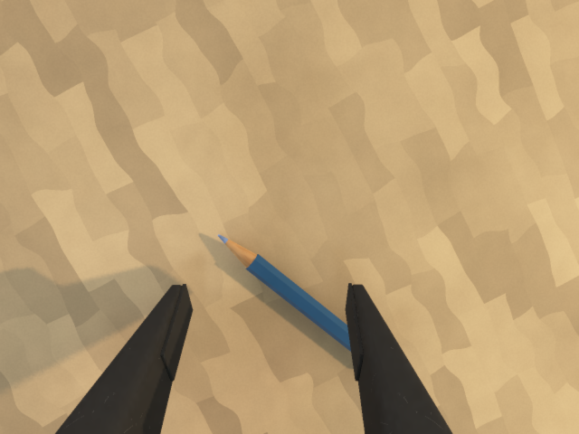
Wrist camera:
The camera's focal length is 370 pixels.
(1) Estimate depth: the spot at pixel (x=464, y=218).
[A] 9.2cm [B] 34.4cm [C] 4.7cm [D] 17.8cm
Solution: [D]
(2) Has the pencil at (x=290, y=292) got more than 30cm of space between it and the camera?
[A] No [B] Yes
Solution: [A]
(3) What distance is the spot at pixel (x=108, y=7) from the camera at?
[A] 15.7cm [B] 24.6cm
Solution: [A]
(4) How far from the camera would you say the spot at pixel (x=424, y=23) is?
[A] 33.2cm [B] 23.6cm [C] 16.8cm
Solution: [C]
